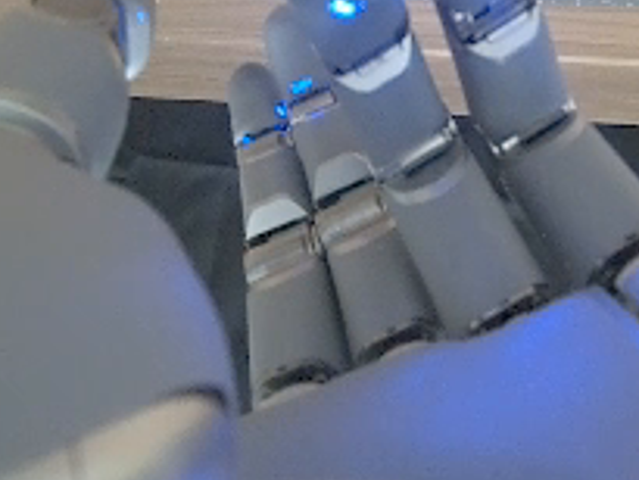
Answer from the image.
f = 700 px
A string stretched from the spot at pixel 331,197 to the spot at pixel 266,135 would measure one inch.
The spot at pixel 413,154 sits five inches from the camera.
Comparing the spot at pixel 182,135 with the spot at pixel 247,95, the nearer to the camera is the spot at pixel 247,95.
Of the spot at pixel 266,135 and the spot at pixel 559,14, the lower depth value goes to the spot at pixel 266,135.
